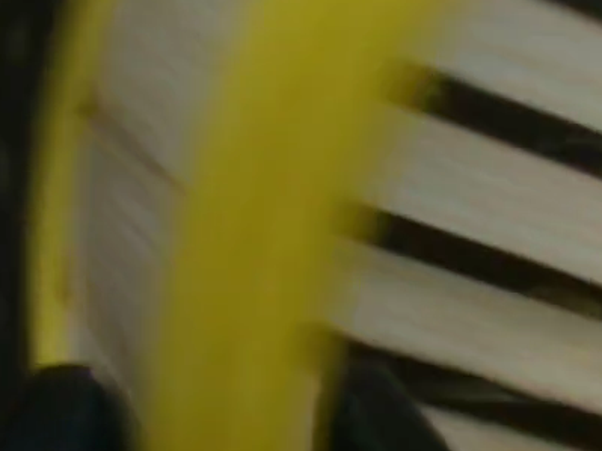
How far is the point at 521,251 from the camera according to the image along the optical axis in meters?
0.149

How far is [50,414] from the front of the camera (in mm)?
104

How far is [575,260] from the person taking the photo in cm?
15.1

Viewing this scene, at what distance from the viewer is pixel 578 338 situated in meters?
0.153

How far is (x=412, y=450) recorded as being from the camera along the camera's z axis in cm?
10.1

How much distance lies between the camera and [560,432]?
0.507 feet

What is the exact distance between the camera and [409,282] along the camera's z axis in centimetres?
14.8

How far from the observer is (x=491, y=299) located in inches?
5.91

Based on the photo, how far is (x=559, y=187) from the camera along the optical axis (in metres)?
0.148
